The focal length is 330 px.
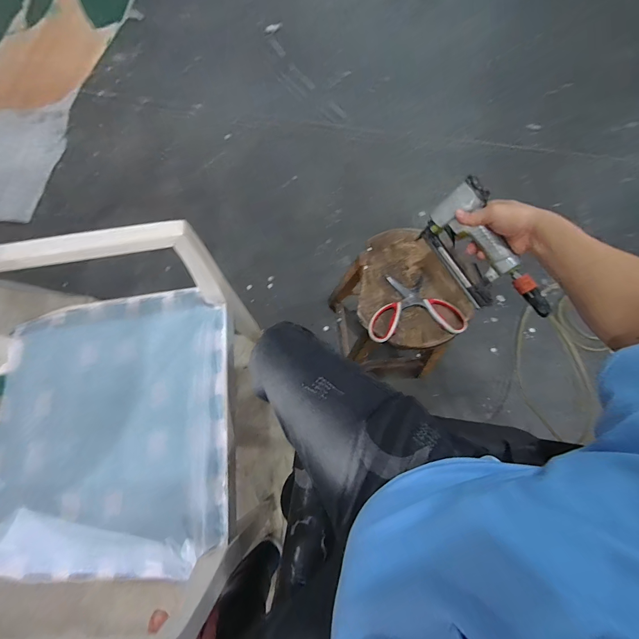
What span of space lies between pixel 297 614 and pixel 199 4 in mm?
2317

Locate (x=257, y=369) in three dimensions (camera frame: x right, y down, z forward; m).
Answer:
(-0.110, 0.088, 0.573)

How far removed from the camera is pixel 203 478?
571 mm

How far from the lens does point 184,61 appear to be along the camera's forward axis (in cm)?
150.0

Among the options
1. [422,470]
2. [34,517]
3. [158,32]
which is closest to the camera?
[422,470]

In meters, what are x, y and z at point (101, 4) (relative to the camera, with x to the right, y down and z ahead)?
(-1.242, -1.792, 1.854)

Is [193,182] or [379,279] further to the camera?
[193,182]

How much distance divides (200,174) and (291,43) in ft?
2.489

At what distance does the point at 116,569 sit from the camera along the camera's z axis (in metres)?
0.530

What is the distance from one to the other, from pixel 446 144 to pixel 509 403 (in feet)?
3.443

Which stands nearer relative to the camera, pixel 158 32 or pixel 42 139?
pixel 42 139

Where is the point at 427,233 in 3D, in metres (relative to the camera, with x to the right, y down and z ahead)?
(0.204, -0.161, 0.613)

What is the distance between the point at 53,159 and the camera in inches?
50.87

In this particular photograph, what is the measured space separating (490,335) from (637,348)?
828mm

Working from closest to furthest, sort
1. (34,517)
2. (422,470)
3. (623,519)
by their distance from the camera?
(623,519) → (422,470) → (34,517)

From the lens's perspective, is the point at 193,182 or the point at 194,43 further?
the point at 194,43

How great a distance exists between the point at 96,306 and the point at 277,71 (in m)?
1.425

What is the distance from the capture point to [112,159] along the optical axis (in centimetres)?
132.7

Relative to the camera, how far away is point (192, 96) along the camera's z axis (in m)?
1.517

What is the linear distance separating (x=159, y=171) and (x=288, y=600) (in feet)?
4.819

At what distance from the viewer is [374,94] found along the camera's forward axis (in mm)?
1379

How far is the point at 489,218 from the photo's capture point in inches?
20.23

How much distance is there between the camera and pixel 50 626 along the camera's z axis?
91.3cm
